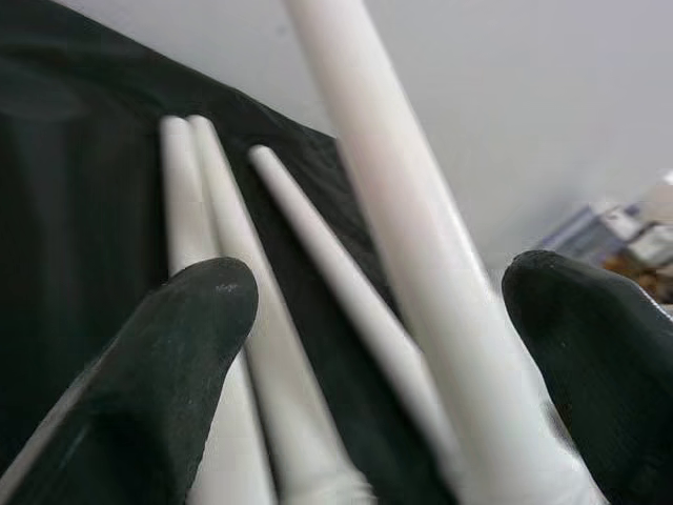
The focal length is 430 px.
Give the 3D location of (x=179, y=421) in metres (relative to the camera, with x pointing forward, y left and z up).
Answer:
(0.066, 0.026, -0.026)

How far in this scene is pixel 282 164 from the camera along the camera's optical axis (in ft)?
1.723

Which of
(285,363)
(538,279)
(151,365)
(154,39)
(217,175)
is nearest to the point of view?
(151,365)

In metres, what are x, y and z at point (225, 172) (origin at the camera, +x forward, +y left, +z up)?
(0.392, 0.111, 0.074)

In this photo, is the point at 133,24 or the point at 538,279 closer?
the point at 538,279

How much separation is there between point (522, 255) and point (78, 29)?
19.50 inches

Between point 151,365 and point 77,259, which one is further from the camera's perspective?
point 77,259

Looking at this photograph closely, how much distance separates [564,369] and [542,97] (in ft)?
3.009

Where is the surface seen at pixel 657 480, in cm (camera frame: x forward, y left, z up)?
(5.9, -4.3, -3.2)

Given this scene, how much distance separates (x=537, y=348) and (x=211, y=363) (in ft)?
0.212

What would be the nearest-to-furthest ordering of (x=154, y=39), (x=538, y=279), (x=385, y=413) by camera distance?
(x=538, y=279)
(x=385, y=413)
(x=154, y=39)

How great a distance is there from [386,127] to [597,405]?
0.112 m

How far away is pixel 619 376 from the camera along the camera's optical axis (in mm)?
65

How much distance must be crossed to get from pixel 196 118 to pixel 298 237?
6.80 inches

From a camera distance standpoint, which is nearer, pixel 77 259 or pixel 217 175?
pixel 77 259

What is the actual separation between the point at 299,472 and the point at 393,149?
15.4 cm

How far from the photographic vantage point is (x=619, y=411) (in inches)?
2.58

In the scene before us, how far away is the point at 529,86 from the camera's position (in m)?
0.825

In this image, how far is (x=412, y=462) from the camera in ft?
0.926

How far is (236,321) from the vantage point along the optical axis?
0.291 ft

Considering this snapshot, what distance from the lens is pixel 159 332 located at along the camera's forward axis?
6.3cm

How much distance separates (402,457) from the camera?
0.280 m

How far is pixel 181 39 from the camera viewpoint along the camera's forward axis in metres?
0.486
